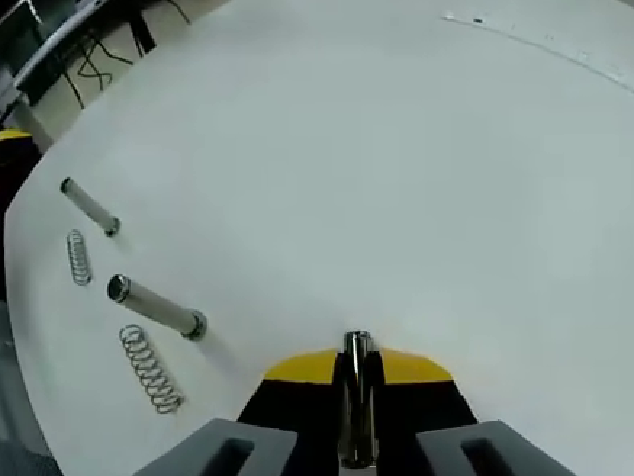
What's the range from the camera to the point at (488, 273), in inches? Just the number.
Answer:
5.1
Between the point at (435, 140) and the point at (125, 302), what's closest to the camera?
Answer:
point at (125, 302)
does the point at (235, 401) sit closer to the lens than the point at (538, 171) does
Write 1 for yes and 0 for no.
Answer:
1
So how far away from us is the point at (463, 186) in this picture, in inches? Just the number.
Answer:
6.2
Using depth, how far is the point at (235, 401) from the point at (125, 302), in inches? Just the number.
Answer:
2.7
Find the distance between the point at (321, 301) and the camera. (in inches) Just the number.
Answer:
5.7
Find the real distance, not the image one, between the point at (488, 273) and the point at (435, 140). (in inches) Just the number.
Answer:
3.7
